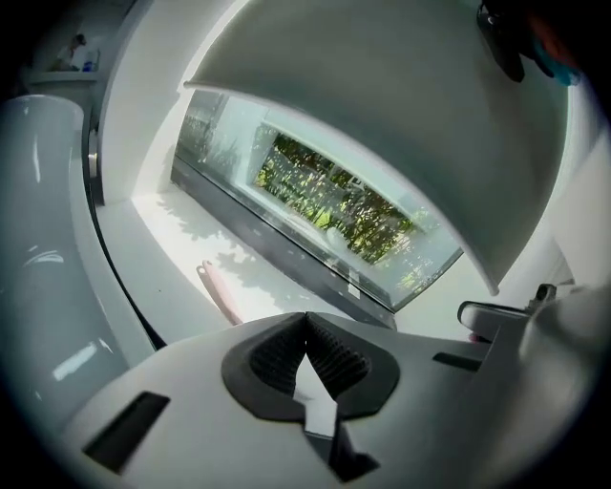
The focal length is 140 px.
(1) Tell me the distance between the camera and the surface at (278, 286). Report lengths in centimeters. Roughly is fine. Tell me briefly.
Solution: Roughly 34 centimeters from the viewpoint.
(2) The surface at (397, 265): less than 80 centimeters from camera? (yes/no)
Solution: yes
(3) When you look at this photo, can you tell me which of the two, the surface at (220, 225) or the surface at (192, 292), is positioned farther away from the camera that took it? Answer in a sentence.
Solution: The surface at (220, 225) lies farther out.
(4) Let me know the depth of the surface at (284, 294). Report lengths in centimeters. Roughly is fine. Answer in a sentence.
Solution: The depth is 33 centimeters.
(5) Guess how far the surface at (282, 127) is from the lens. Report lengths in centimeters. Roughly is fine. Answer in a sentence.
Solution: The surface at (282, 127) sits about 44 centimeters away.
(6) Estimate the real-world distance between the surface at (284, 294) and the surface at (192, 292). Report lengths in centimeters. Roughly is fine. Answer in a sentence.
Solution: I'd say 20 centimeters.
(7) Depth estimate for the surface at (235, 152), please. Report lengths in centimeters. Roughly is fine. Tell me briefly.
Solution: Around 52 centimeters.
